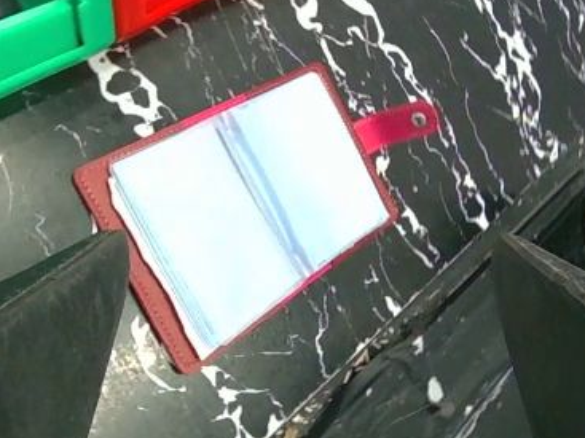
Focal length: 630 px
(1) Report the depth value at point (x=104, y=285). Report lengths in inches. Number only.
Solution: 5.4
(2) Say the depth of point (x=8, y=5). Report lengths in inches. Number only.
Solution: 10.2
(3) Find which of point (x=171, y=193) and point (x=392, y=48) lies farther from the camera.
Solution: point (x=392, y=48)
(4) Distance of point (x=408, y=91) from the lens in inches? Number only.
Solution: 15.9
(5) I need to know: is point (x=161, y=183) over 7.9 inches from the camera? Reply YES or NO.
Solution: YES
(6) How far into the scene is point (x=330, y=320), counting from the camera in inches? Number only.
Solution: 13.4
